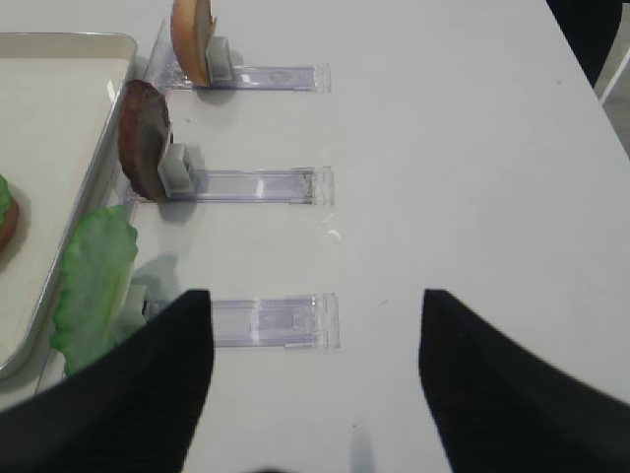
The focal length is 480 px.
Can you tell how far the point at (307, 304) is from the camera in cm? Digits only.

35.0

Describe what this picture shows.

Burger ingredients stand in a row by clear plastic strips on a white table, with a light tray on the left and two dark, blurry gripper fingers at the bottom.

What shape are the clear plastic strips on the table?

They are long, narrow rectangles.

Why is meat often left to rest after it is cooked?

So it keeps more of its juices.

From the camera, how far is the lettuce near (94, 281) in cm? Digits only.

27.0

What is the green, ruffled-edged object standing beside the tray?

It looks like a piece of lettuce, possibly a toy one.

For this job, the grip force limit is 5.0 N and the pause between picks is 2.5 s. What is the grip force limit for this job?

The grip force limit is 5.0 N.

